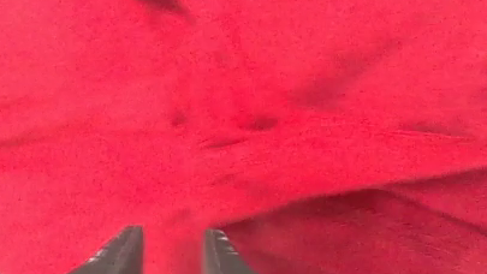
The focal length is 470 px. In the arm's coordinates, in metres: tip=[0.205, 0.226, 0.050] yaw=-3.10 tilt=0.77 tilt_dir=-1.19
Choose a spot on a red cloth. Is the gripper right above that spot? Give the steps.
Red cloth: pixel (352, 100)
Where the gripper would land: (200, 221)
Gap right in the picture: about 0.052 m
Gap up in the picture: about 0.046 m
Picture right, in the arm's axes = (cos(yaw), sin(yaw)) = (cos(-3.10), sin(-3.10)) = (-0.999, -0.042)
Picture up, in the arm's axes = (-sin(yaw), cos(yaw)) = (0.042, -0.999)
Move = gap right * picture right + gap up * picture up = 0.052 * (-0.999, -0.042) + 0.046 * (0.042, -0.999) = (-0.050, -0.048) m
New position = tip + move = (0.205, 0.226) + (-0.050, -0.048) = (0.155, 0.178) m
Length of the move = sqrt((-0.050)^2 + (-0.048)^2) = 0.069 m
Lined up (within 0.02 m)? 0.069 >= 0.02, so no
